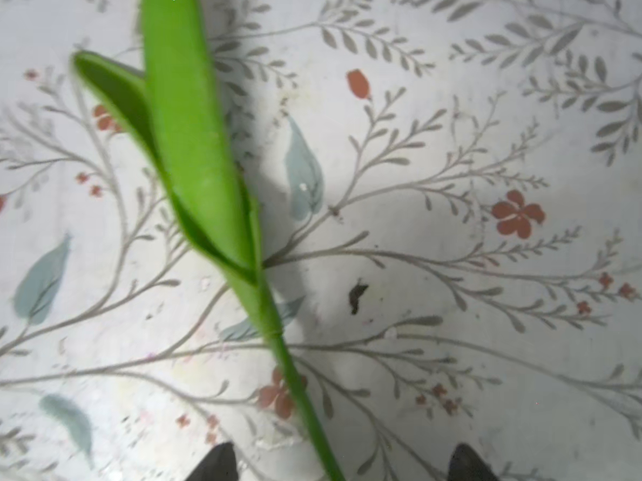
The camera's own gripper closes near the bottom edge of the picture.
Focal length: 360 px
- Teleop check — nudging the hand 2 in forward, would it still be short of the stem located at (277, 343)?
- No.
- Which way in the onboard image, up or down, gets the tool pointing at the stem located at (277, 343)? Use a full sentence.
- To aim directly at the stem located at (277, 343), the end effector must shift, in its own camera frame, up.
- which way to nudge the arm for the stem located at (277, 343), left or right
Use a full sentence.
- Relative to my fingers, the stem located at (277, 343) is on my left.
